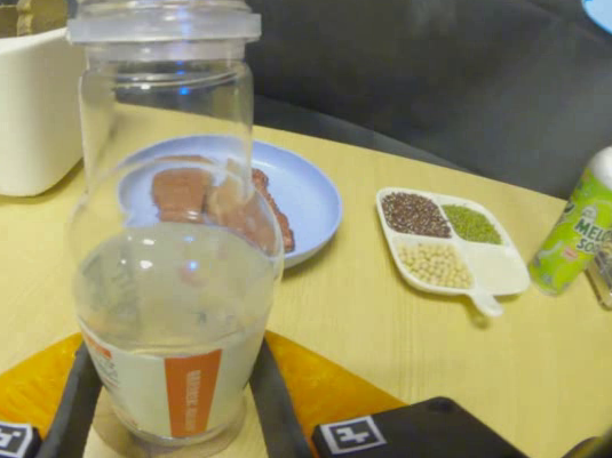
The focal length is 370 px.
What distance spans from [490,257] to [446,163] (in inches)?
14.71

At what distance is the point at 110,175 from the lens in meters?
0.07

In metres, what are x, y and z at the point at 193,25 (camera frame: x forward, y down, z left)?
(0.060, -0.045, 0.019)

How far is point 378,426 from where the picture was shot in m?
0.08

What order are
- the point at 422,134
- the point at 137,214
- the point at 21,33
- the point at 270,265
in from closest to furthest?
1. the point at 137,214
2. the point at 270,265
3. the point at 21,33
4. the point at 422,134

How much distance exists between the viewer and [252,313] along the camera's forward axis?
0.10 metres

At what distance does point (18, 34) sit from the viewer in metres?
0.23

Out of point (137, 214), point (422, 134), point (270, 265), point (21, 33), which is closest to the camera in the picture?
point (137, 214)

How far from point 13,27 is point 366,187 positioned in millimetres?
423

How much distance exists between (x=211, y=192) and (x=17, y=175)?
0.947 feet

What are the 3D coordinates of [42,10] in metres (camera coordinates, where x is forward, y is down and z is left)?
(0.236, -0.248, 0.238)

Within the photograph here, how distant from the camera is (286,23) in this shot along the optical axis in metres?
0.54

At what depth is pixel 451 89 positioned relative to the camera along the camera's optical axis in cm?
56.5

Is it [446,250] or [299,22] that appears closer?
[446,250]

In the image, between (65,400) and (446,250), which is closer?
(65,400)

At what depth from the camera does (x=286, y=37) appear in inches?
22.06

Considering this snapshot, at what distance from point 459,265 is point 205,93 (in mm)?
304

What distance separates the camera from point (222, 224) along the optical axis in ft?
0.28

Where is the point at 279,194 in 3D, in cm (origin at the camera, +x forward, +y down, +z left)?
(35.2, -3.7, 2.4)

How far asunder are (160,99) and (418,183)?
1.425 ft

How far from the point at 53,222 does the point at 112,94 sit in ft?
0.88

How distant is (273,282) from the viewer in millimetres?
103

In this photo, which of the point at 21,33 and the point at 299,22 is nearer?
the point at 21,33
